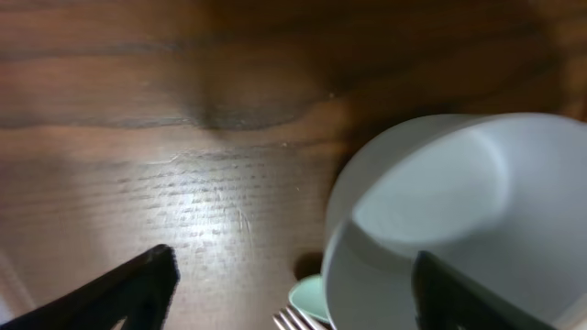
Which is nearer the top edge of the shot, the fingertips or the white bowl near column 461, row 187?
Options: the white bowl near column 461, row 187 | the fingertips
the white bowl near column 461, row 187
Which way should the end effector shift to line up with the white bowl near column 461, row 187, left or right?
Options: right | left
right
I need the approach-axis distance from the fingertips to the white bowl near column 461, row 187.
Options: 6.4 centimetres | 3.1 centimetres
6.4 centimetres
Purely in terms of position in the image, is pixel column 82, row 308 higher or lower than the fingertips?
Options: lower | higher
lower
